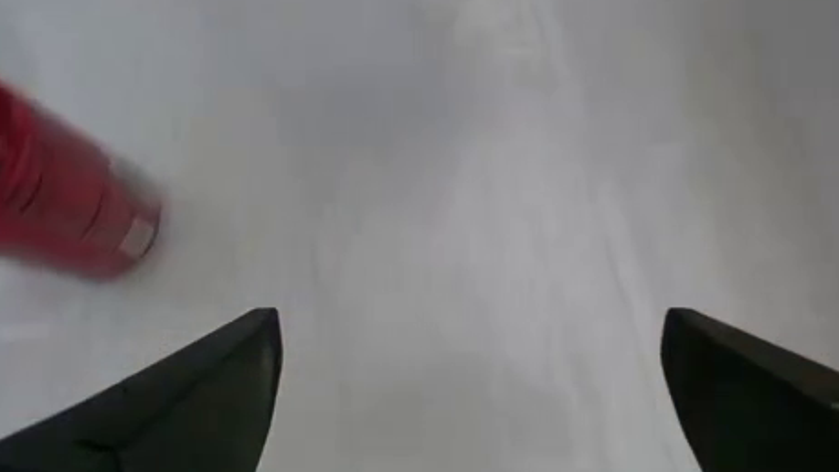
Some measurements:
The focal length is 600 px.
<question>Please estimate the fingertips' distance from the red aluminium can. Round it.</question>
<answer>19 cm</answer>
